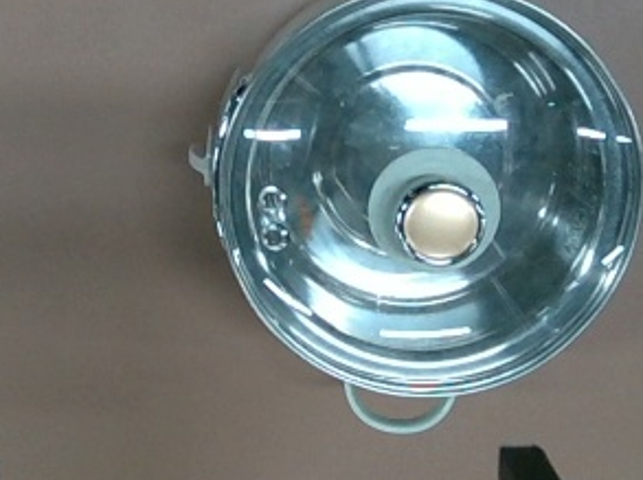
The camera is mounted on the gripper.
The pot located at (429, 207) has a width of twenty-four centimetres.
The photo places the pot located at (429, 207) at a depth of forty-three centimetres.
